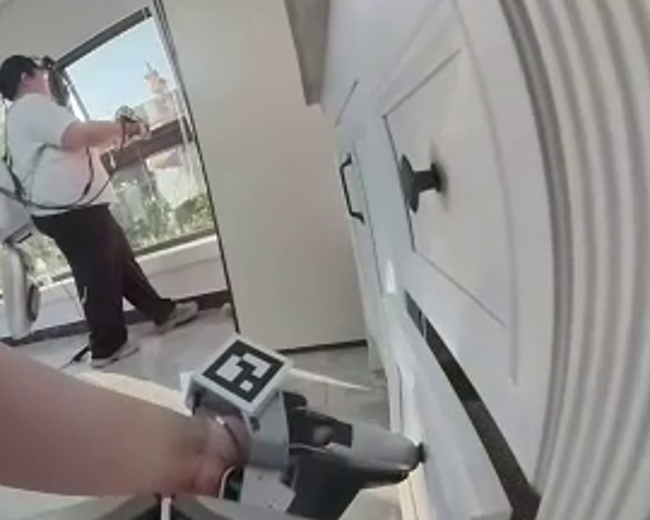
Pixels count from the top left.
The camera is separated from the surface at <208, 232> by 7.8 feet.
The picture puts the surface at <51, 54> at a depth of 6.4 feet.
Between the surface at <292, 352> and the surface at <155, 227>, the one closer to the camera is the surface at <292, 352>.
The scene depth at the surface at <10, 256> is 4.0 feet.
